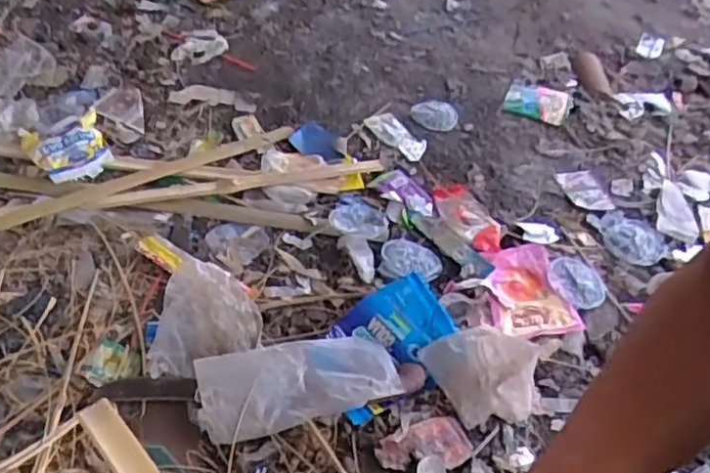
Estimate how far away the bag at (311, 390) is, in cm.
84.9
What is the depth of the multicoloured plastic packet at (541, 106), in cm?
134.9
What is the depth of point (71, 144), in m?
1.103
